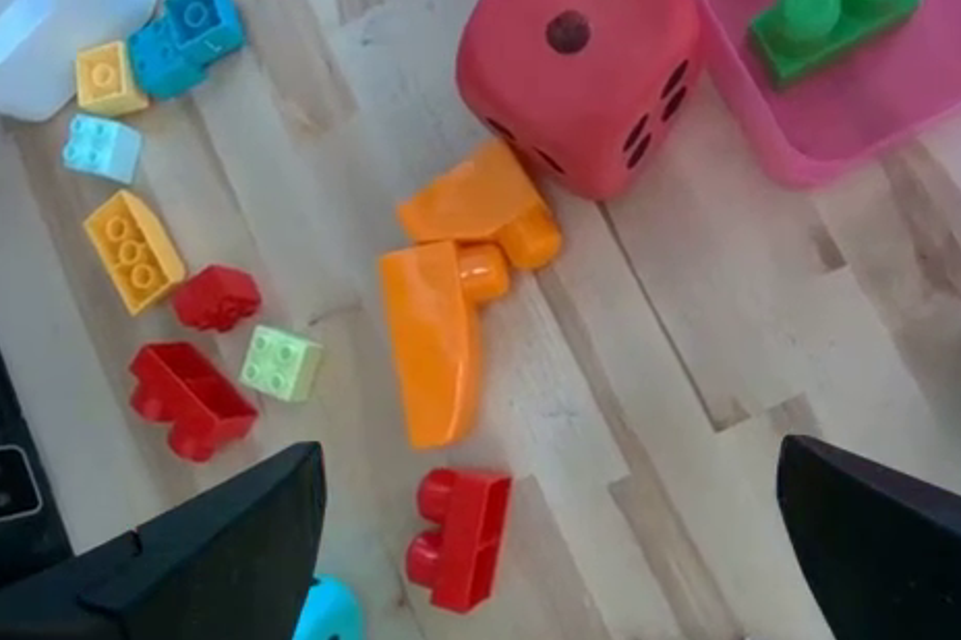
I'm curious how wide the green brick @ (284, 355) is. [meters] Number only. 0.037
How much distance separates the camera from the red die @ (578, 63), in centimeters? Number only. 25.8
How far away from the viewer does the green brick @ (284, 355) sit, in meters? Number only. 0.349
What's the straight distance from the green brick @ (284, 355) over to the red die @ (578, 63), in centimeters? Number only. 20.2
